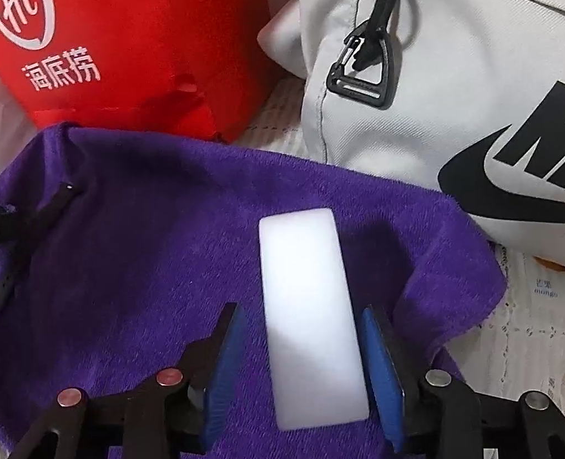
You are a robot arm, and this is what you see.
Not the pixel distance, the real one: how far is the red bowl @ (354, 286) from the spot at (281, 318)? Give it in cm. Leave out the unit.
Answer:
not in frame
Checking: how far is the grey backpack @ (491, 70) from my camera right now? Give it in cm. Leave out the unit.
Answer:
10.2
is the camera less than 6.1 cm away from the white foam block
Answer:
no
